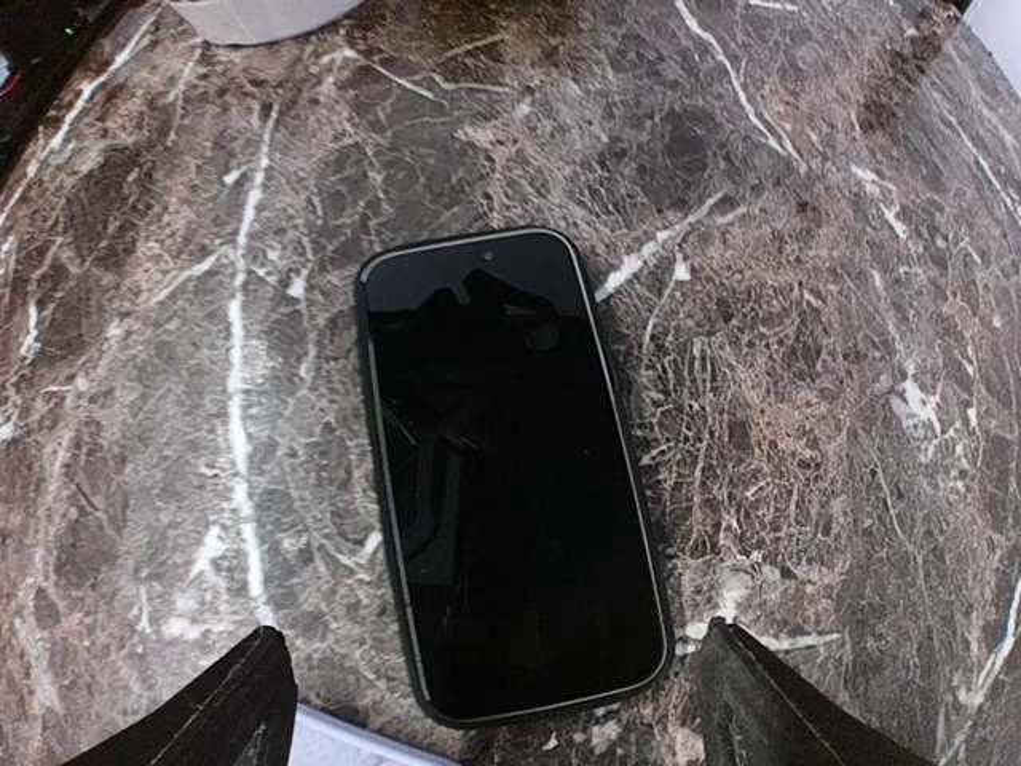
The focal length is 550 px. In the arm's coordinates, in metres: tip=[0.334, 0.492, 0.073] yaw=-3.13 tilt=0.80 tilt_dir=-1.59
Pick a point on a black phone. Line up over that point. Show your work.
Black phone: at (527, 578)
Spot straight below the gripper: (492, 635)
Error right in the image ≈ 0.009 m
Error up in the image ≈ 0.016 m
Image right, in the arm's axes = (cos(yaw), sin(yaw)) = (cos(-3.13), sin(-3.13)) = (-1.000, -0.012)
Image up, in the arm's axes = (-sin(yaw), cos(yaw)) = (0.012, -1.000)
Move = error right × image right + error up × image up = 0.009 × (-1.000, -0.012) + 0.016 × (0.012, -1.000) = (-0.009, -0.016) m
Goal = tip + move = (0.334, 0.492) + (-0.009, -0.016) = (0.325, 0.476) m
Length of the move = √((-0.009)² + (-0.016)²) = 0.018 m
Lined up before moving (within 0.02 m)? 0.018 < 0.02, so yes
